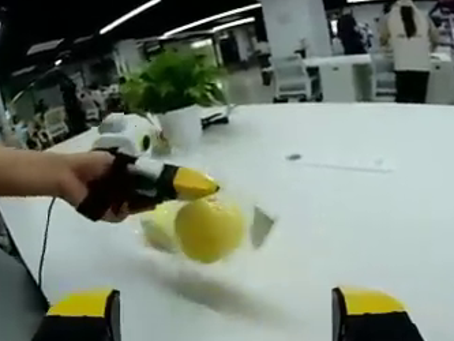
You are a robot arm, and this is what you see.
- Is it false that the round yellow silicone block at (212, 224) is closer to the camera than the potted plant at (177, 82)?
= no
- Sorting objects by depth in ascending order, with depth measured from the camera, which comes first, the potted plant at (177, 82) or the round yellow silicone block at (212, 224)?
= the round yellow silicone block
